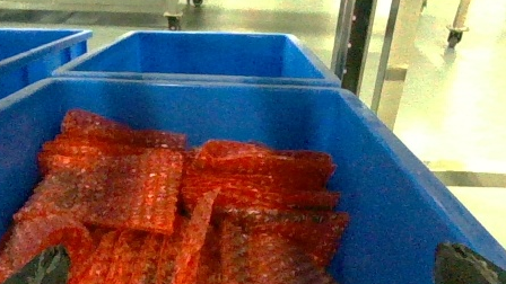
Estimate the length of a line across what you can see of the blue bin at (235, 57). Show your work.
True size ≈ 34.4 cm
Edges: (89, 53), (319, 60)
Size in pixels = sqrt((319 - 89)^2 + (60 - 53)^2) = 230 px
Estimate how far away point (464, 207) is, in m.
0.240
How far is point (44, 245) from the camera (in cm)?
33.1
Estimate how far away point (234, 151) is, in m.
0.439
